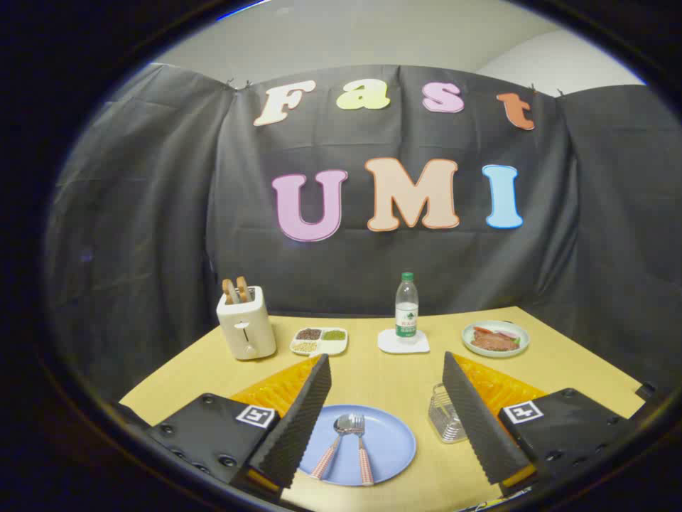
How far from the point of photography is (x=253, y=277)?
0.931 meters

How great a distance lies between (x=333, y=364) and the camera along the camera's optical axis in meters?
0.520

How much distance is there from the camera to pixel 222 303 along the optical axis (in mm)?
554

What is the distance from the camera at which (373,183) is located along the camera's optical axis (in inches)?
33.35

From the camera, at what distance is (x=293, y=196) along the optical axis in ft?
2.922

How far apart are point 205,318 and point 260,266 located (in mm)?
425

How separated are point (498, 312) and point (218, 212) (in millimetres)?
1256

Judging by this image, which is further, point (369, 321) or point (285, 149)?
point (285, 149)

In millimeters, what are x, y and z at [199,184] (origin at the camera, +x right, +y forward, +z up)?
(-649, 851, 360)

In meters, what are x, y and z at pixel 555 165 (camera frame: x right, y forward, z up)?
(0.958, 0.656, 0.524)

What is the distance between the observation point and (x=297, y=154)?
0.875 meters

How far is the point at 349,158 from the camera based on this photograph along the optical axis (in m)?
0.853

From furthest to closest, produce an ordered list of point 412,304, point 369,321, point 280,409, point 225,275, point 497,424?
point 225,275 → point 369,321 → point 412,304 → point 280,409 → point 497,424

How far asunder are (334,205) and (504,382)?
854 mm

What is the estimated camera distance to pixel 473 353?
1.579 ft

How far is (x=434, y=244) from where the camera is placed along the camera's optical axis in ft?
2.724

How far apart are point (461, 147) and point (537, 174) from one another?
401 millimetres

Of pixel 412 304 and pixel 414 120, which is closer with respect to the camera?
pixel 412 304

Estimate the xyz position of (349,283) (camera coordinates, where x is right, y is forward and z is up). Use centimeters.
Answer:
(2.9, 88.5, -11.9)

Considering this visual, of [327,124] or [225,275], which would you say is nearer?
[327,124]

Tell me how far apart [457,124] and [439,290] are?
849mm

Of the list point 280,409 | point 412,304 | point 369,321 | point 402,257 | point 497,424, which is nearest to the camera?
point 497,424

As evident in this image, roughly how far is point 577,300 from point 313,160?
1331 mm
